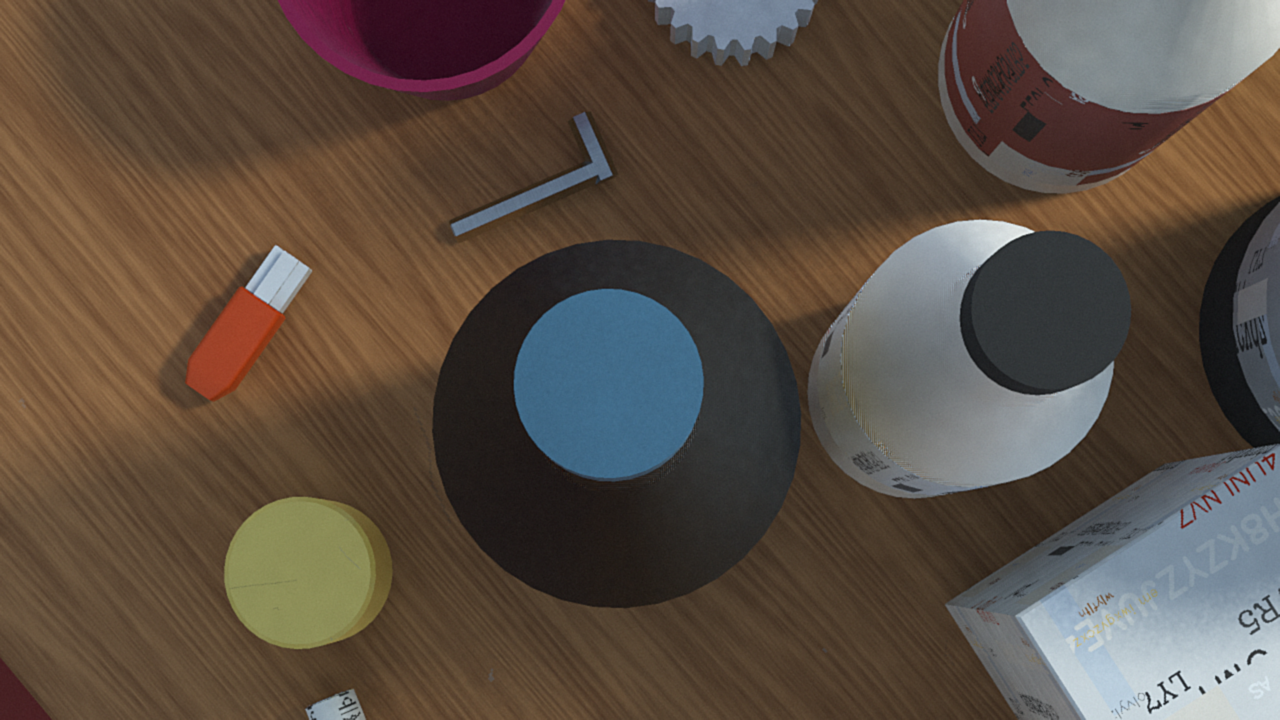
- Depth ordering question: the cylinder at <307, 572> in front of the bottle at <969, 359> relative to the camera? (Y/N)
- N.
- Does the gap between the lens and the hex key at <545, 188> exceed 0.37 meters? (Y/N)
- Y.
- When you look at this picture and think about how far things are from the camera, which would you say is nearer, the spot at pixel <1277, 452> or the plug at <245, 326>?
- The spot at pixel <1277, 452>.
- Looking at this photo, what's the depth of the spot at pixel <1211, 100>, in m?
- 0.563 meters.
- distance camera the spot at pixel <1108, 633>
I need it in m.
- 0.546 meters.
